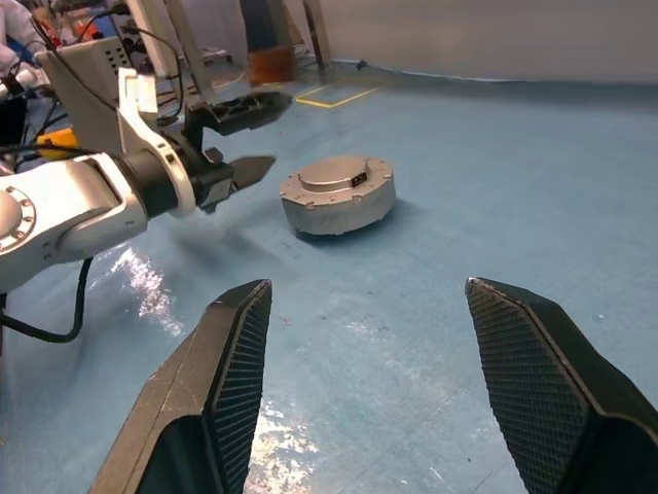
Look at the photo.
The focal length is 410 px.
What's nearer the camera in this picture, the spot at pixel column 197, row 141 or the spot at pixel column 336, row 342?
=> spot at pixel column 336, row 342
Where along the depth axis is the spot at pixel column 245, row 210, counting from the camera in cm? Just the number.
=> 39
Please tell me the depth of the spot at pixel column 547, row 474 as seen from the camera. Give it in cm. Just the number.
=> 7
Is the spot at pixel column 273, row 232 or is the spot at pixel column 394, row 447 the farther one from the camera?
=> spot at pixel column 273, row 232
What distance separates the spot at pixel column 336, row 342 from the spot at pixel column 394, row 447 in cm? Just the number.
=> 7
The spot at pixel column 552, row 284 — depth in cm? Just the number.
=> 23
